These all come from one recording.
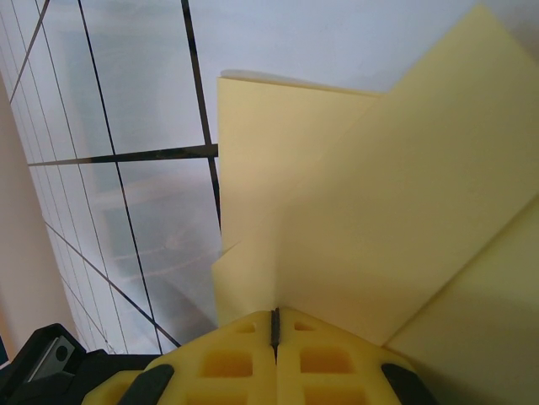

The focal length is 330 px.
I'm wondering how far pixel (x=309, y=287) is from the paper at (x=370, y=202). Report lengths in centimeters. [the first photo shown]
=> 3.0 cm.
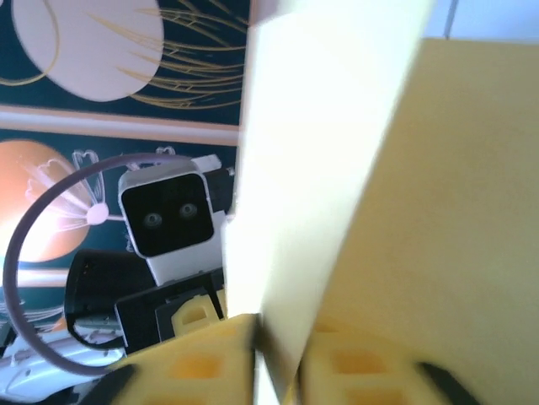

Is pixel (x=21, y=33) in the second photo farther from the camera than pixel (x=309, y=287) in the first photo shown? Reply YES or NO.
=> YES.
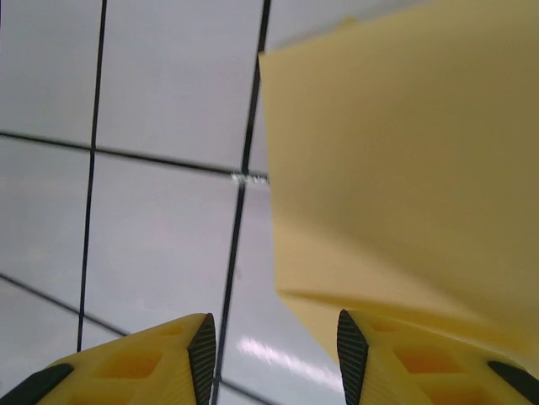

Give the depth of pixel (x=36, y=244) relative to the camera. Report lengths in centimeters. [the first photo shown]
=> 60.5 cm.
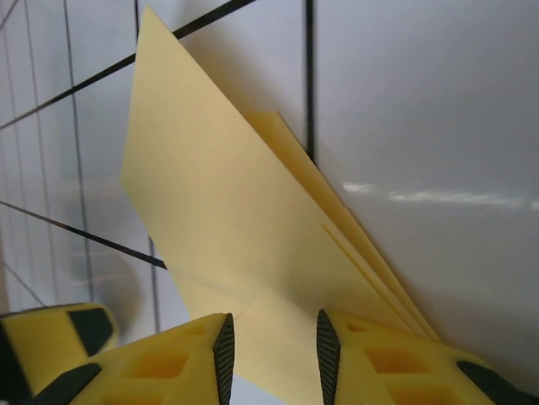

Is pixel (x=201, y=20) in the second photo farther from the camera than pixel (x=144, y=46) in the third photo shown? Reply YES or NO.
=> YES.
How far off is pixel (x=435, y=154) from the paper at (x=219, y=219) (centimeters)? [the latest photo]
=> 7.3 cm.
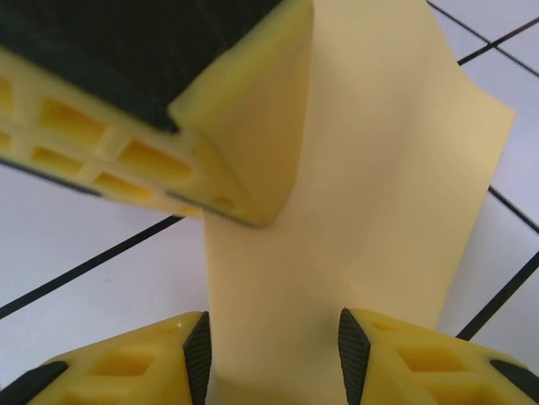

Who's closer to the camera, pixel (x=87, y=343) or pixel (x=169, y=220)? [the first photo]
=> Pixel (x=169, y=220).
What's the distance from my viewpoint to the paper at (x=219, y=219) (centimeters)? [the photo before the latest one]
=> 11.9 cm.
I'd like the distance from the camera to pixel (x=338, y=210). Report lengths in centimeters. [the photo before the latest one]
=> 8.7 cm.
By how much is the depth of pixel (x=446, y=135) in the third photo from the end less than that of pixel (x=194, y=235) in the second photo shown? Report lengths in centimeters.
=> 7.0 cm.
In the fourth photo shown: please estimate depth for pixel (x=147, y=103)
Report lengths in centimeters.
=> 13.6 cm.
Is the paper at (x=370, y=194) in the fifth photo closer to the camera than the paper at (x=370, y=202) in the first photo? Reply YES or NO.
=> NO.
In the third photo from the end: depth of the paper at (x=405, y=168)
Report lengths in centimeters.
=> 12.0 cm.
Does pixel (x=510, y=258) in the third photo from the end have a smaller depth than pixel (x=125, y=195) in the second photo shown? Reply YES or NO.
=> YES.
